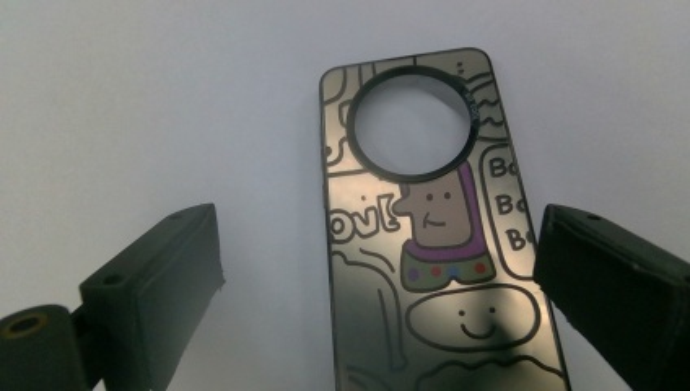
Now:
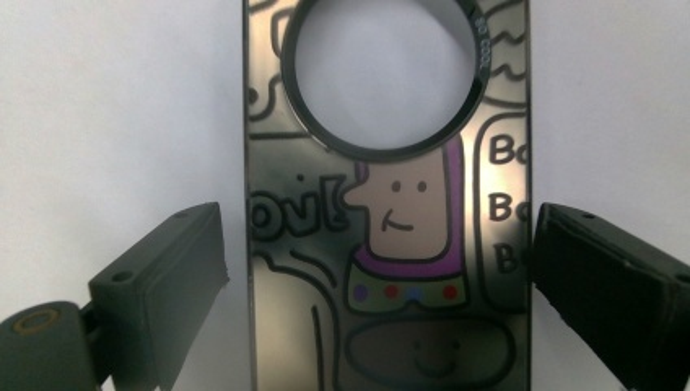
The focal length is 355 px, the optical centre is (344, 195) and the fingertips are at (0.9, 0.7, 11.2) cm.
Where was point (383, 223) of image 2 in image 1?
[424, 222]
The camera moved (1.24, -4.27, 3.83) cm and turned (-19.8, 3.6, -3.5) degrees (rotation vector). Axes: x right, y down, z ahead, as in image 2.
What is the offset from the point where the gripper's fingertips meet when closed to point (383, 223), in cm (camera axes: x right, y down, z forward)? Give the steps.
Same point in image 1: (424, 222)
Lens distortion: small
Corrected for the turn = (424, 222) rotated by (19.8, -3.6, 3.5) degrees = (405, 102)
Disparity in y = 102 - 223 = -121 px
Pixels from centre = 102 - 195 = -93 px
Depth = (focal length * move down - pixels from centre * move ahead) / disparity = (355 * (-4.27) - (-93) * 3.83) / (-121) = (-1515.85 - (-356.19)) / (-121) = -1159.66 / (-121) = 9.6 cm
Right of the camera = (x - centre x) * depth / focal length = (383 - 344) * 9.6 / 355 = 1.1 cm
Down from the camera = (y - centre y) * depth / focal length = (223 - 195) * 9.6 / 355 = 0.8 cm
From the fingertips = (right, down, depth) - fingertips = (1.1, 0.8, 9.6) - (0.9, 0.7, 11.2) = (0.2, 0.1, -1.6) cm
If I closed now, would that point be between the fingertips? yes
